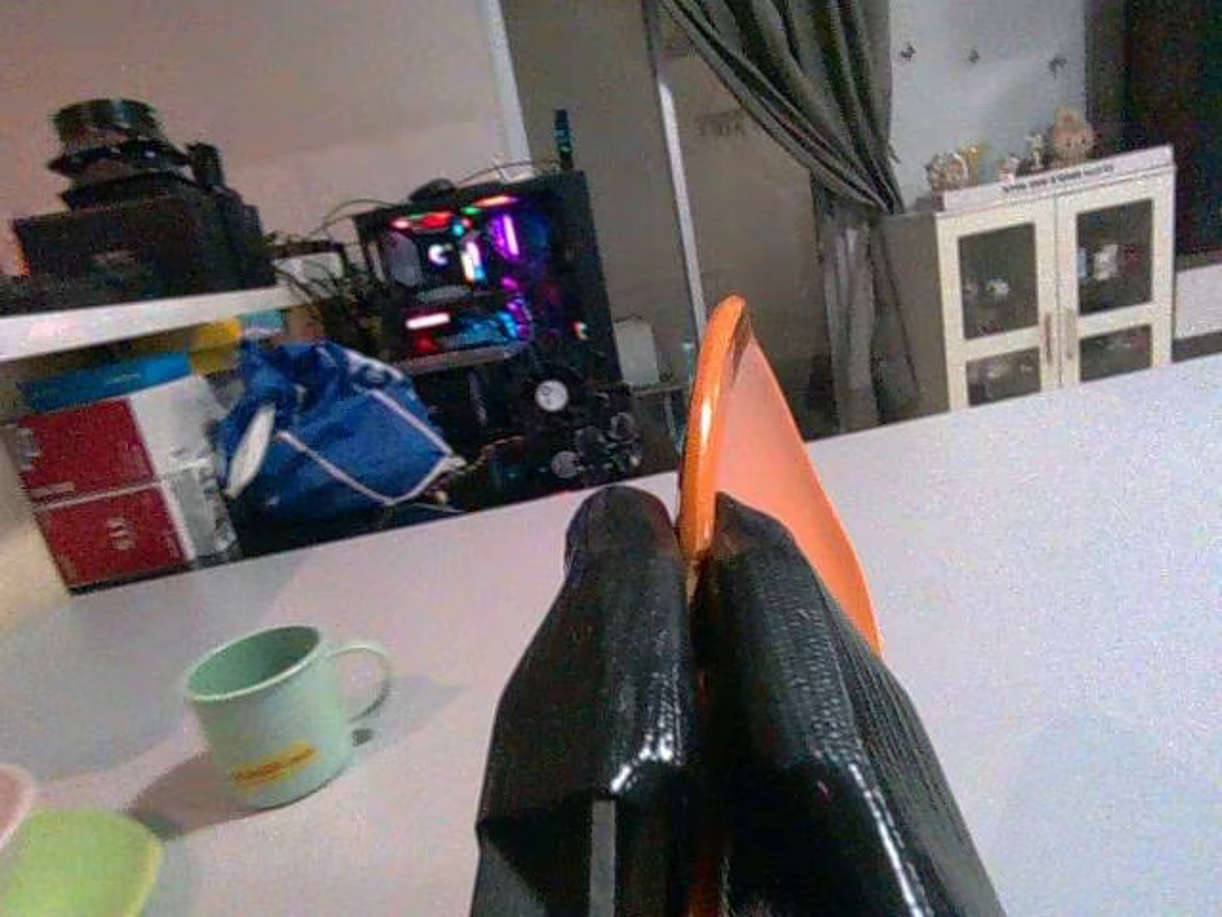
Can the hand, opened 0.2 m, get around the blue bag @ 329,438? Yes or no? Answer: No
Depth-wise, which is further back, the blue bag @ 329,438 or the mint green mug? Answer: blue bag
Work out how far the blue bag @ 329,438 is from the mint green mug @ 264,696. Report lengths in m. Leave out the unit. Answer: 0.597
